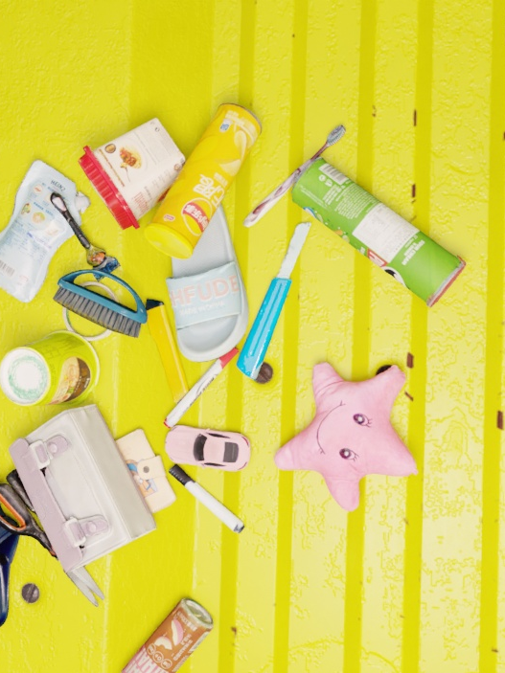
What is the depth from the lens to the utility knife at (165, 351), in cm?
123.7
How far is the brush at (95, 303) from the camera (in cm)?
123.2
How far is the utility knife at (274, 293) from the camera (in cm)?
119.3
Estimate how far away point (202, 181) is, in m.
1.134
